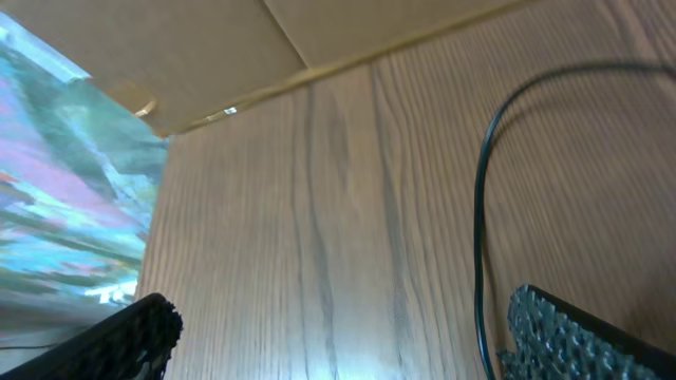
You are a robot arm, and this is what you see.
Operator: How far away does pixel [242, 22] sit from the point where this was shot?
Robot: 31 centimetres
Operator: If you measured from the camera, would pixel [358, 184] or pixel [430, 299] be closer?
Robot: pixel [430, 299]
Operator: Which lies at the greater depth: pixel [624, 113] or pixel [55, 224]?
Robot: pixel [55, 224]
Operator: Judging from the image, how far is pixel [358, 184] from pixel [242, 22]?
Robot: 18 centimetres
